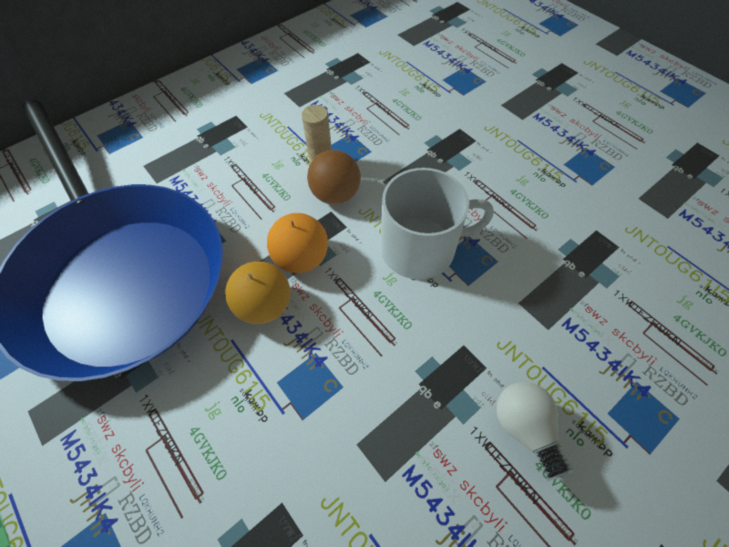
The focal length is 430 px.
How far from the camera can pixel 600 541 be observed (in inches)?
14.70

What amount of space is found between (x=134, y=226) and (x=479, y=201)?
16.50 inches

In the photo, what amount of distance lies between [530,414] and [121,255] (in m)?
0.48

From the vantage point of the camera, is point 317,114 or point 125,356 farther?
point 317,114

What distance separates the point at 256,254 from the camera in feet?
1.72

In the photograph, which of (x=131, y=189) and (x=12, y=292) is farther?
(x=131, y=189)

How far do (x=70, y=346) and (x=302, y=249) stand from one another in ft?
0.88

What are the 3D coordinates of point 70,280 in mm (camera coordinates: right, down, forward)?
(-342, 8, 503)

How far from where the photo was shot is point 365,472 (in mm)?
402

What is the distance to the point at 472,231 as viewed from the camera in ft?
1.65

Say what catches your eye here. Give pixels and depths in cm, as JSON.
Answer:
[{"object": "mug", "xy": [426, 212], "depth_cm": 53.2}, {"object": "bulb", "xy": [533, 424], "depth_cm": 37.6}, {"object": "pan", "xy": [105, 274], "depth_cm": 50.6}, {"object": "cylinder", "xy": [316, 130], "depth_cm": 52.3}]

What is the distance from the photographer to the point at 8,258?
1.545 ft

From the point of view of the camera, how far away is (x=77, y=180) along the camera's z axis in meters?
0.52

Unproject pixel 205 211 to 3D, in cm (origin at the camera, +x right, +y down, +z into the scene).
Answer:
(-18.4, -7.1, 49.9)

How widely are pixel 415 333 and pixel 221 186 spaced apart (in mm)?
324

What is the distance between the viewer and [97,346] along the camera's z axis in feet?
1.52

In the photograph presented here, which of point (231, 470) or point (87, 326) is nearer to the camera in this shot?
point (231, 470)

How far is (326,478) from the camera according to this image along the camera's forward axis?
40.0 centimetres
